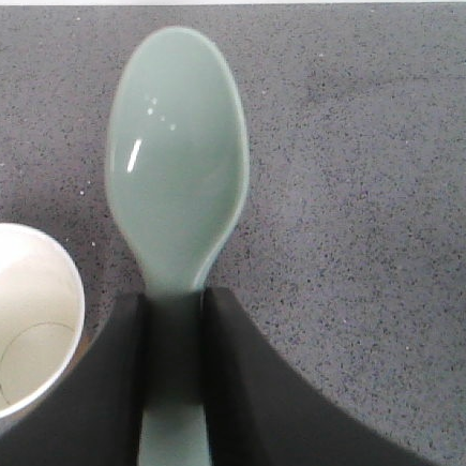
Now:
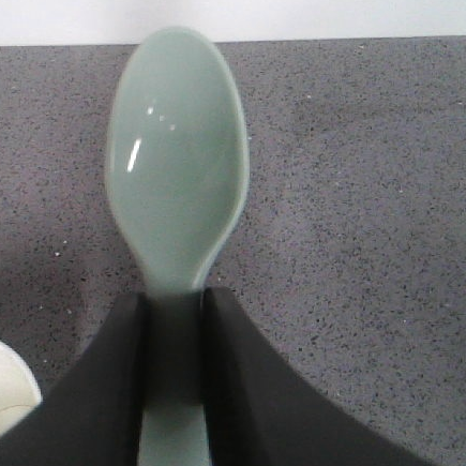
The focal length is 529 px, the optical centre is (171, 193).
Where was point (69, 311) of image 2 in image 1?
[92, 243]
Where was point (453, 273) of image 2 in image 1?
[455, 216]
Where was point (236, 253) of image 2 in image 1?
[249, 194]
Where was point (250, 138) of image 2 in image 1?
[264, 92]
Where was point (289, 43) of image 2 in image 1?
[303, 6]
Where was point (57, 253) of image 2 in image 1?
[81, 192]
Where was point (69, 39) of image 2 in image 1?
[92, 0]
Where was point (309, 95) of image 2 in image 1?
[321, 54]
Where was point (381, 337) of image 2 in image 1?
[385, 271]
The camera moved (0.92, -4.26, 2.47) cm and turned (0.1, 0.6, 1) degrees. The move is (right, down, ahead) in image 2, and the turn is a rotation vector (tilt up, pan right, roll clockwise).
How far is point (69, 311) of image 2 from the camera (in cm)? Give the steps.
Same point in image 1: (92, 243)
Lens distortion: small
Corrected for the turn = (92, 243) rotated by (-0.1, -0.6, -1) degrees = (87, 245)
Disparity in y = 245 - 311 = -66 px
Pixels from centre = 245 - 193 = 52 px
Depth = (focal length * move down - pixels from centre * move ahead) / disparity = (529 * (-4.26) - 52 * 2.47) / (-66) = (-2253.54 - 128.44) / (-66) = -2381.98 / (-66) = 36.1 cm
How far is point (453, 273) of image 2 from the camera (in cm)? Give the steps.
Same point in image 1: (455, 216)
Lens distortion: small
Corrected for the turn = (455, 216) rotated by (-0.1, -0.6, -1) degrees = (448, 212)
Disparity in y = 212 - 273 = -61 px
Pixels from centre = 212 - 193 = 19 px
Depth = (focal length * move down - pixels from centre * move ahead) / disparity = (529 * (-4.26) - 19 * 2.47) / (-61) = (-2253.54 - 46.93) / (-61) = -2300.47 / (-61) = 37.7 cm
